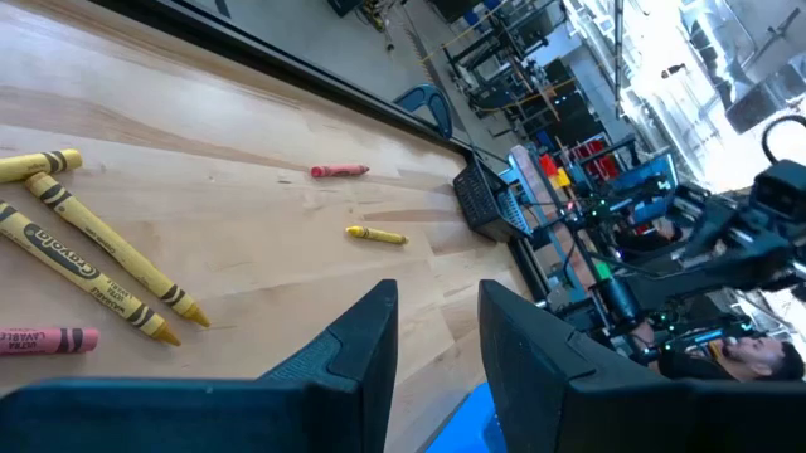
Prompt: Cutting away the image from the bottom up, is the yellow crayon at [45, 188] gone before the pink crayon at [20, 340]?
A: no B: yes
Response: A

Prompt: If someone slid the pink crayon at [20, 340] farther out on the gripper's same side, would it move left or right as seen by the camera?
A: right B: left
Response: B

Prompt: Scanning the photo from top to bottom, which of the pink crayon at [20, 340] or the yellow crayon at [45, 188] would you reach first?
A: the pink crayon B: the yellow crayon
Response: B

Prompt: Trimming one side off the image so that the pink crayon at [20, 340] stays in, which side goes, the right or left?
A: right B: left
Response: A

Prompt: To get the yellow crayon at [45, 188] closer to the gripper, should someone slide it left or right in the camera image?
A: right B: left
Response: A

